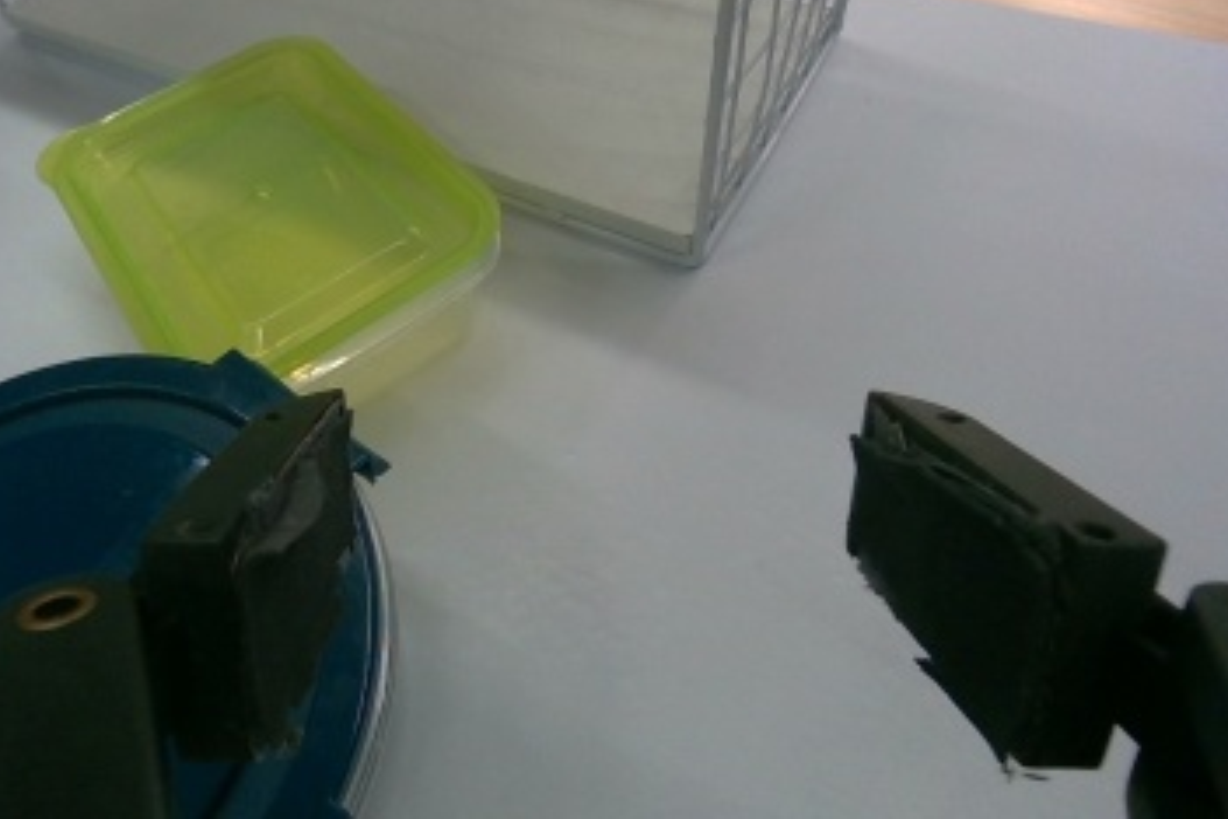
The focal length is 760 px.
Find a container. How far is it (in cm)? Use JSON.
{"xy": [285, 218], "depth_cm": 25.1}
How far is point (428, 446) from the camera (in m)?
0.25
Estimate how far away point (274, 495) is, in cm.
7.8
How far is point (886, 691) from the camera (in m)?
0.20
